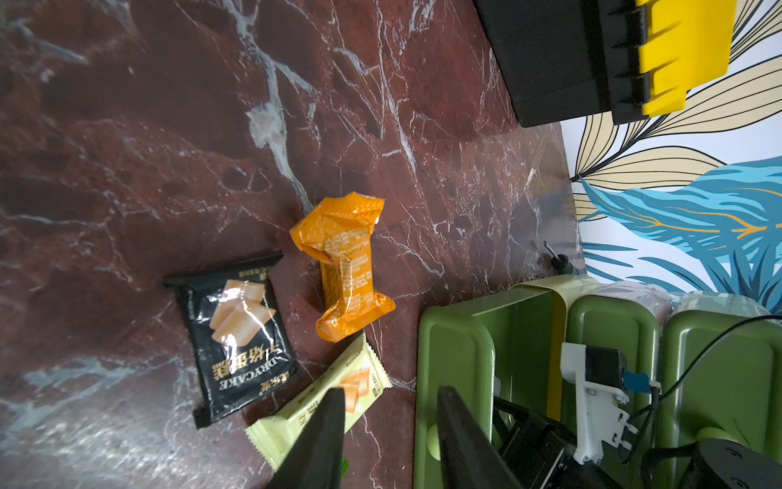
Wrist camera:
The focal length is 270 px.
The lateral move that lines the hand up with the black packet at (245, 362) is 3 inches left.
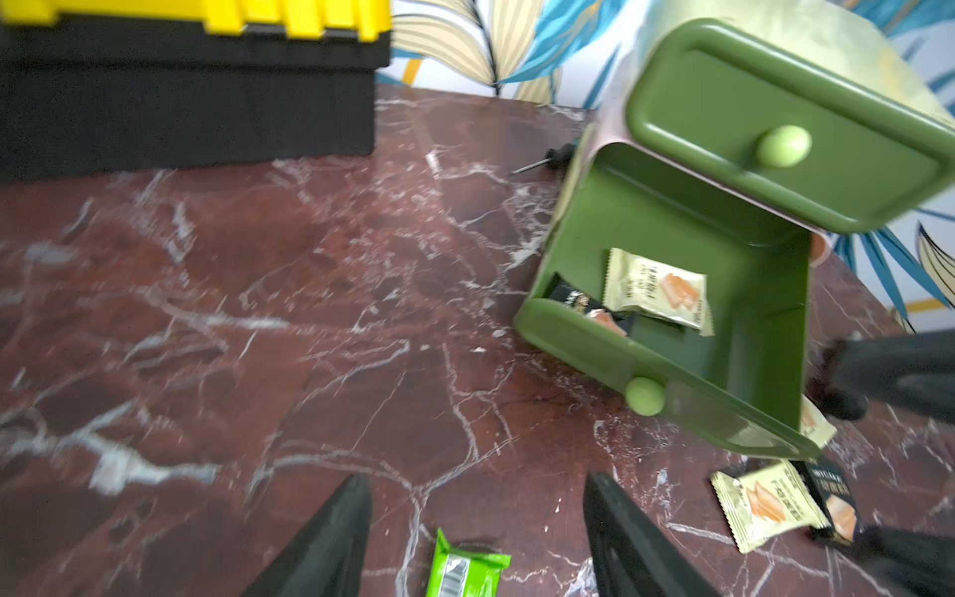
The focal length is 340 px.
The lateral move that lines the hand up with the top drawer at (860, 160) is 10 inches right.
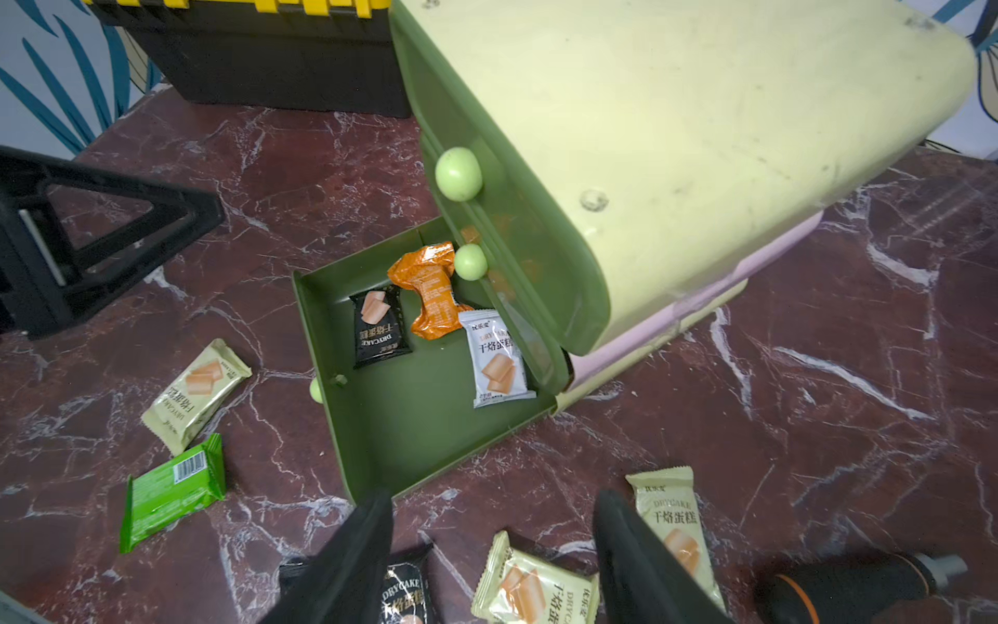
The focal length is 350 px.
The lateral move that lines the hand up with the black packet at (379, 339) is 4 inches left.
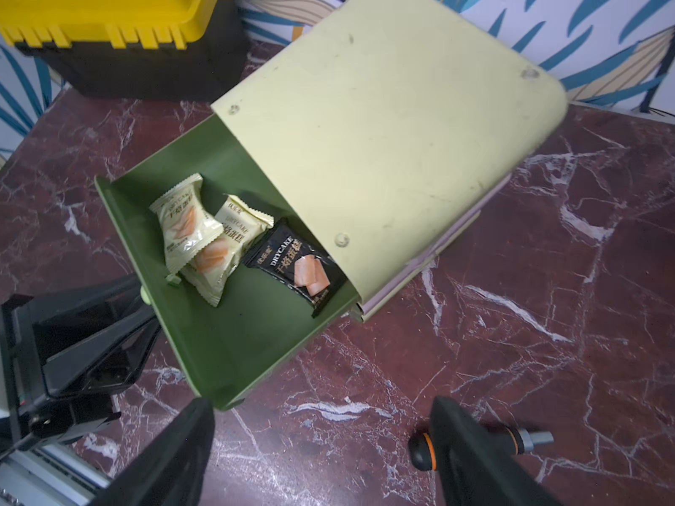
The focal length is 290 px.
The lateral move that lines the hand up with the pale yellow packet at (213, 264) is 4 inches left.
